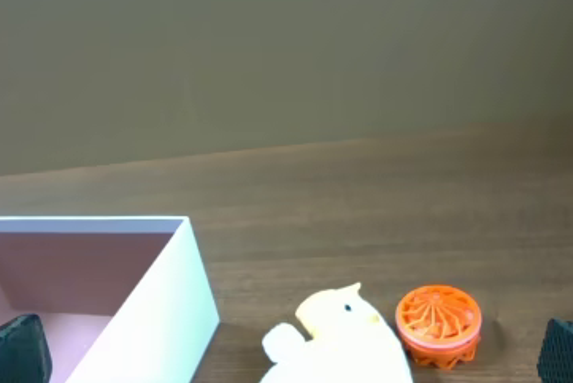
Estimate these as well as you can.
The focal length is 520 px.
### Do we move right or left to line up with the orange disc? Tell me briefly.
Looks like right.

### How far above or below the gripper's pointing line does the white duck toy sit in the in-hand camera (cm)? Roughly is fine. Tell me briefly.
Should be 13 cm down.

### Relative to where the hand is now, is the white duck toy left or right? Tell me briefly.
Hmm, right.

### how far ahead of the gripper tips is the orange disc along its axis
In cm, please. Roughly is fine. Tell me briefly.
The orange disc: 17 cm.

